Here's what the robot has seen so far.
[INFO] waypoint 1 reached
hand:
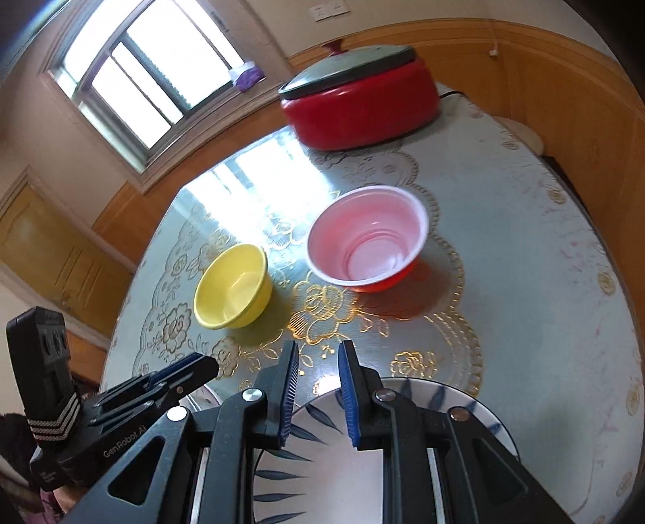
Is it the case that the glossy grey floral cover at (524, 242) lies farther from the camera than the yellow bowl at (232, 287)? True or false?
false
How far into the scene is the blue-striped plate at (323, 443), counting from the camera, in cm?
Roughly 15.7 cm from the viewpoint.
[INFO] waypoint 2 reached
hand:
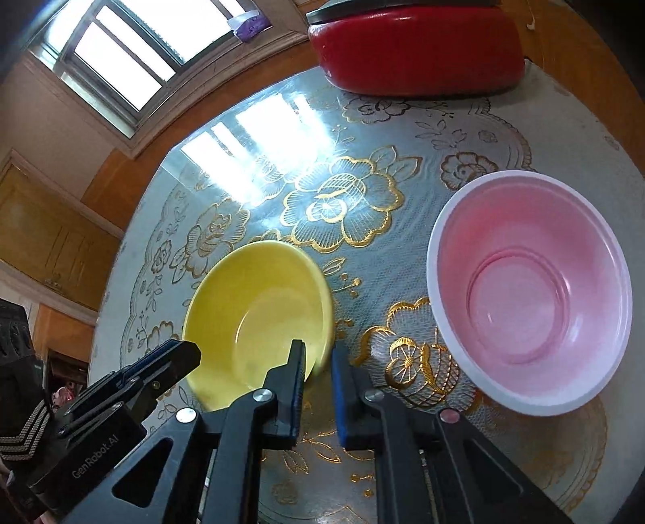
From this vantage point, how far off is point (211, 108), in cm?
Its depth is about 100.1 cm.
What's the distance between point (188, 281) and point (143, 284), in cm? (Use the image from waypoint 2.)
I get 13.8 cm.
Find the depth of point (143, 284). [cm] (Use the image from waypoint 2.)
The camera is 32.2 cm from point (143, 284).
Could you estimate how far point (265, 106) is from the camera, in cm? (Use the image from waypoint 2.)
I'd say 40.3 cm.
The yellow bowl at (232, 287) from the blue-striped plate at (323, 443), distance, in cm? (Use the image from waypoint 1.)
Just about 24.0 cm.
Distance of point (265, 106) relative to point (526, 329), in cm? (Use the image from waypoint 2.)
Close to 53.6 cm.
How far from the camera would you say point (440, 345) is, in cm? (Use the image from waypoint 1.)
I'd say 18.6 cm.
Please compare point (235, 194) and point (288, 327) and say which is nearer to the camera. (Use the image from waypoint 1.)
The closer one is point (288, 327).
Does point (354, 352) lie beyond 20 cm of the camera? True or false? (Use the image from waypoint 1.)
false
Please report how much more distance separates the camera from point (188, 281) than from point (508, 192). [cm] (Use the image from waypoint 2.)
Around 16.7 cm deeper.
